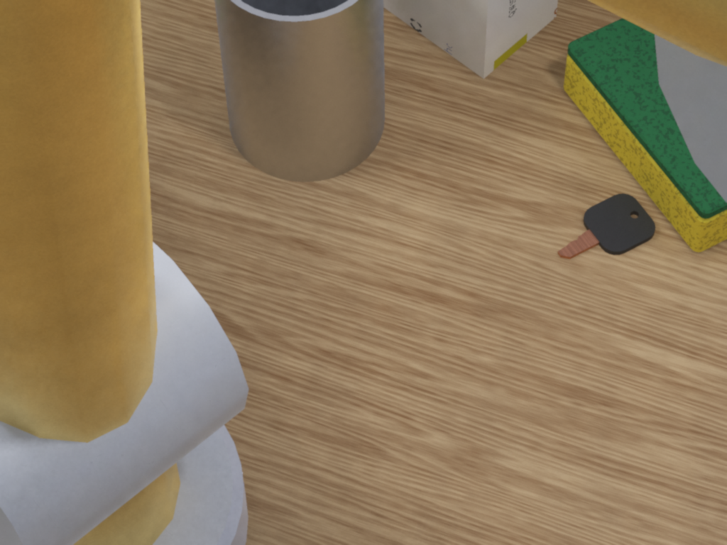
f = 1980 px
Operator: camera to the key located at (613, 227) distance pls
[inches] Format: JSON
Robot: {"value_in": 35.3}
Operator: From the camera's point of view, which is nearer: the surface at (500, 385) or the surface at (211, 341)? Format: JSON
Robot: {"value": "surface at (211, 341)"}
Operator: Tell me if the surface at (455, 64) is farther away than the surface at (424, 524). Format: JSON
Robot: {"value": true}
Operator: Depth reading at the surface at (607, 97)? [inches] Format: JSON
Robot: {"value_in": 35.5}
